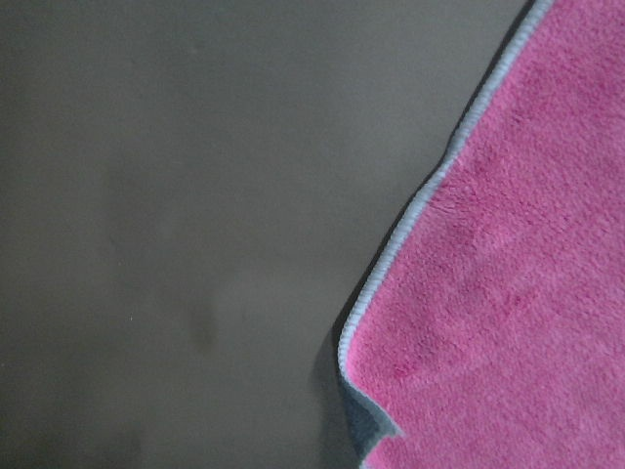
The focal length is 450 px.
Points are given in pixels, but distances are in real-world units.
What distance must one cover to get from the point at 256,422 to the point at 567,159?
0.18 meters

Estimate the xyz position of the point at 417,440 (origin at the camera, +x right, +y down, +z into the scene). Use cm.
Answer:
(4.6, 9.0, 20.0)

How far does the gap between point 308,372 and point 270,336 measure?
2.4 cm

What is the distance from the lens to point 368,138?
0.20 meters

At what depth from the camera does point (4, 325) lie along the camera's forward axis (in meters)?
0.21

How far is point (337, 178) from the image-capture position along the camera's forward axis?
202 mm

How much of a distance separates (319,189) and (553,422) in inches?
5.66

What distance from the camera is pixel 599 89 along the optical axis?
0.627 ft

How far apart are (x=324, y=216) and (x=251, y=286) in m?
0.05

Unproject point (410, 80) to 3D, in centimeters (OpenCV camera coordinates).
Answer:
(4.3, -6.8, 19.8)

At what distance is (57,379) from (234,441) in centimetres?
8.8

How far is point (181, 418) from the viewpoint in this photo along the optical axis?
209 mm

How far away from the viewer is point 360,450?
0.19m

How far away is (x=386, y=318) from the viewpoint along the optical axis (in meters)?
0.20

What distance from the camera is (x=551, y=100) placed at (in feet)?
0.63

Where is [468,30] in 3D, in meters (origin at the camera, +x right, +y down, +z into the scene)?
(0.067, -0.089, 0.196)

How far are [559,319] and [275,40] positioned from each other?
173 mm

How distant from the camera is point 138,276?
0.684ft
